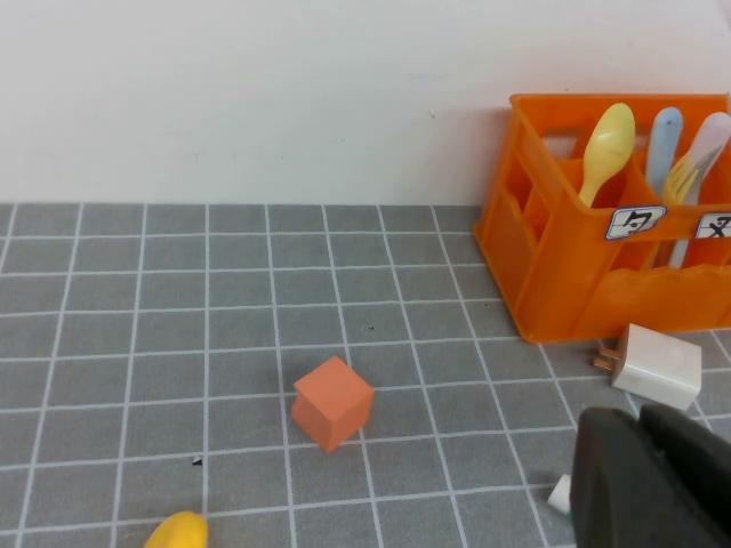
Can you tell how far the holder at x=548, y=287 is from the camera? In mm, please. 493 mm
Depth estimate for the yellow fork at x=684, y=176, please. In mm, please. 489 mm
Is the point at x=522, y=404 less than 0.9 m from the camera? yes
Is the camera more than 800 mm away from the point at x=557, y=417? no
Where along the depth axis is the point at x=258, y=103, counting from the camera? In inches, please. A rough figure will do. 22 in
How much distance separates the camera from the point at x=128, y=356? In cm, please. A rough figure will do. 49 cm
